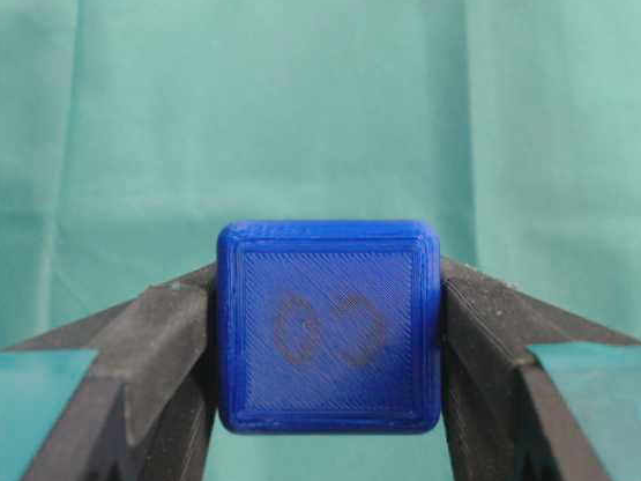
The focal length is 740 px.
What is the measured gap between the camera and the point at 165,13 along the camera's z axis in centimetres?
45.1

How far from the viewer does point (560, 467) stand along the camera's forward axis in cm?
9.1

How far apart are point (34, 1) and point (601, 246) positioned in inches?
14.58

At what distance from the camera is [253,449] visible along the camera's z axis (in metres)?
0.392

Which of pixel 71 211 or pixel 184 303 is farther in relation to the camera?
pixel 71 211

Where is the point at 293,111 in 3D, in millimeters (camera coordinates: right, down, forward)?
(-16, -77, 439)

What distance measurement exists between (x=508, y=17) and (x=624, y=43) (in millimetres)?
73

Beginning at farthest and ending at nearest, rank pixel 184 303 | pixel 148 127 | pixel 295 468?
pixel 148 127 > pixel 295 468 > pixel 184 303

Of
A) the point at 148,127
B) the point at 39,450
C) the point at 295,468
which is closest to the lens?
the point at 39,450

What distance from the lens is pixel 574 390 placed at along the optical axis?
0.092 m

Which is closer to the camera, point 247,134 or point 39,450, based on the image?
point 39,450

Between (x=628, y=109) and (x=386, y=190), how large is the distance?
156 mm

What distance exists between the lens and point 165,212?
16.66 inches

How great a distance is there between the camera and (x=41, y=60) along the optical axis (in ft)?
1.451

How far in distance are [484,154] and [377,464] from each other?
188 mm

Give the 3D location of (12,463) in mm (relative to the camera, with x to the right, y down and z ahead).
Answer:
(-37, 27, 88)

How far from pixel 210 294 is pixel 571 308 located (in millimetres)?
319

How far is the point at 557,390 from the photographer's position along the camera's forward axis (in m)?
0.093

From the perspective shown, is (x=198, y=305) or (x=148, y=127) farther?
(x=148, y=127)

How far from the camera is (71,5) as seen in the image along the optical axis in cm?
45.1

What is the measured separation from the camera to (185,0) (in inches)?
17.82

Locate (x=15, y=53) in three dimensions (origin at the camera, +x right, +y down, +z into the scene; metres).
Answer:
(-0.184, -0.113, 0.443)

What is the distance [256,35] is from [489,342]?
0.367m
